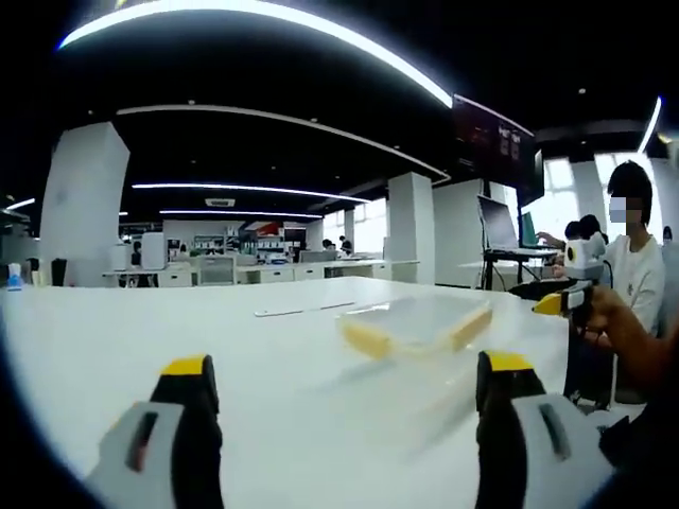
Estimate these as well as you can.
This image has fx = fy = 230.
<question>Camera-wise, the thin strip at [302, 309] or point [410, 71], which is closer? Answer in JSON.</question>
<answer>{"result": "thin strip at [302, 309]"}</answer>
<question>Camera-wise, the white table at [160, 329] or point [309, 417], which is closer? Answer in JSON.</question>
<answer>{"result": "point [309, 417]"}</answer>
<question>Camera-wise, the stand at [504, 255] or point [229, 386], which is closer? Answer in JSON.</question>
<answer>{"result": "point [229, 386]"}</answer>
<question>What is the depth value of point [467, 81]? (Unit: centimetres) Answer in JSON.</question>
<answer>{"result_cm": 175.1}</answer>
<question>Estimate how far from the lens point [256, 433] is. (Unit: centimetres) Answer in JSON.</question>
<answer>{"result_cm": 13.4}</answer>
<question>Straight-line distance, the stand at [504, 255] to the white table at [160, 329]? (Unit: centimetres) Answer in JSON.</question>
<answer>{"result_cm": 110.3}</answer>
